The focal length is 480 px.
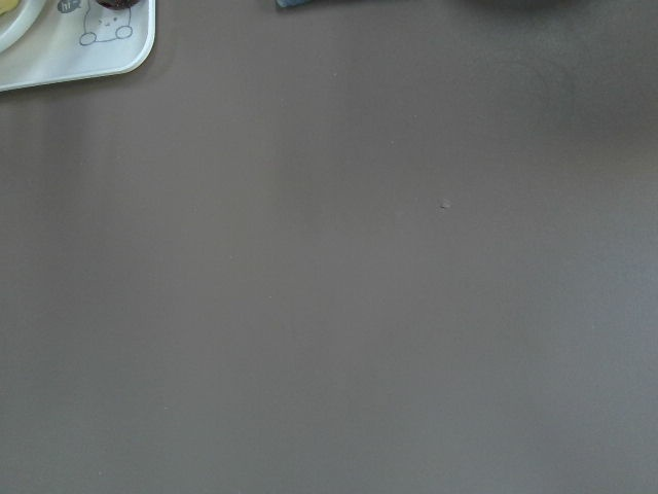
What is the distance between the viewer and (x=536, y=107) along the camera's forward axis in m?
0.331

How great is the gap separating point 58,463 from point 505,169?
46.1cm

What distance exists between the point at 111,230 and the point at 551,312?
368mm

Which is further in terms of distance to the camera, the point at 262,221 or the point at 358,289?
the point at 262,221

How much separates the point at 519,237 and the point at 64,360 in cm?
40.7

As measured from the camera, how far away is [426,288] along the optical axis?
0.347 m

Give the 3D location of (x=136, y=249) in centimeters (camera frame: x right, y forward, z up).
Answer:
(-17.1, 42.0, -0.4)

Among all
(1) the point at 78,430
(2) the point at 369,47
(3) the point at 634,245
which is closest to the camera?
(3) the point at 634,245

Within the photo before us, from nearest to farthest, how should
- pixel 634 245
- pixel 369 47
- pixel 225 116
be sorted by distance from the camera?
1. pixel 634 245
2. pixel 369 47
3. pixel 225 116

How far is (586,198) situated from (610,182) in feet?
0.057

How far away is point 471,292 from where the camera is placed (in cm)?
33.8

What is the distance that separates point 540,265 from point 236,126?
0.259 metres

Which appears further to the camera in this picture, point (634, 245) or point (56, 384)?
point (56, 384)

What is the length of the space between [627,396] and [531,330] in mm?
71

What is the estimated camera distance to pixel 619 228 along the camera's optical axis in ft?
1.027

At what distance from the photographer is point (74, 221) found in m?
0.440

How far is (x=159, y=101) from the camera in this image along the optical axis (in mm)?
420

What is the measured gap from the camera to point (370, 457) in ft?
1.161

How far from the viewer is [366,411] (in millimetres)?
356

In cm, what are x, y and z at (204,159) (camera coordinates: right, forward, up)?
(-10.7, 40.4, 7.3)

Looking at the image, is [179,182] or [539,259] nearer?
[539,259]

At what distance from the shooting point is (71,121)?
44.7 cm

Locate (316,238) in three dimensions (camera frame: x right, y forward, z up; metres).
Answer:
(-0.011, 0.373, 0.006)
